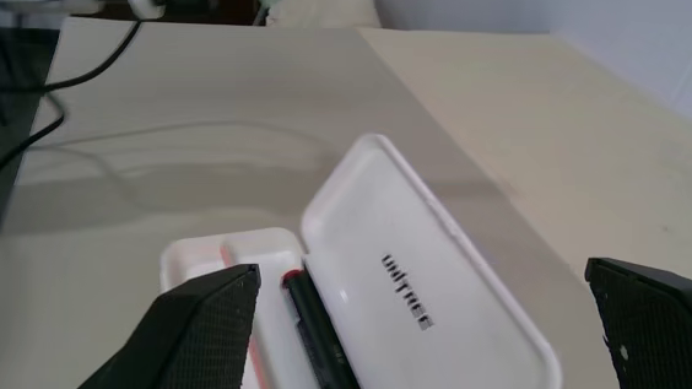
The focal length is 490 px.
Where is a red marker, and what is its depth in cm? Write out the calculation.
Location: (330, 373)
Opposite edges: (316, 374), (346, 361)
Span in the image = √((346 - 316)² + (374 - 361)²) = 33 px
Physical span ≈ 1.8 cm
Depth = focal length · physical span / span in the image = 490 · 1.8 / 33 = 26.7 cm
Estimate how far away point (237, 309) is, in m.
0.089
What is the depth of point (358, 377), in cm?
25.6
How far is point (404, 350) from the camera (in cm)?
25.3
